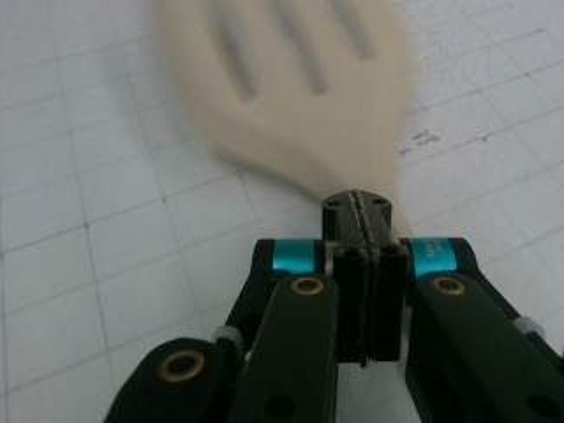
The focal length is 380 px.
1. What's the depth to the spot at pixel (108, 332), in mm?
It's roughly 104 mm from the lens.
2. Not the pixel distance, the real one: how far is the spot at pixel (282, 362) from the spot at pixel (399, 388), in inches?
My estimate is 2.1 in.
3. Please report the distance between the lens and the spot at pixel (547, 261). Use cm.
I'd say 10.5 cm.
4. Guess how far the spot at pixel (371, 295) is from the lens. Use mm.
Its depth is about 74 mm.
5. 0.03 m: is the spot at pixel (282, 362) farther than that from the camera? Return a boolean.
true
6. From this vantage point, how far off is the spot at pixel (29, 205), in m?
I'd estimate 0.125 m.
